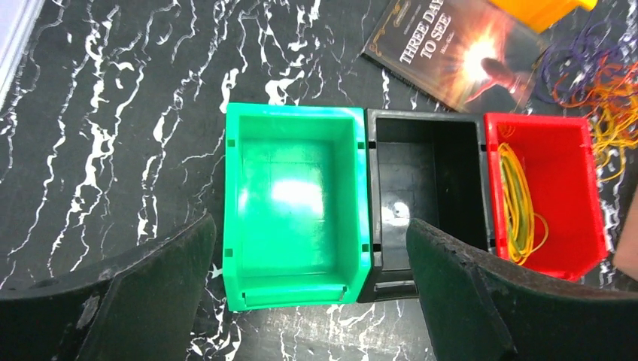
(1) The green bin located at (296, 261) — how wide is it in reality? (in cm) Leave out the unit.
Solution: 11.9
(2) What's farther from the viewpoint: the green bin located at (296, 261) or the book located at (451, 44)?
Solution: book
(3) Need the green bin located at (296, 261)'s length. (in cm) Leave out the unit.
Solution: 18.1
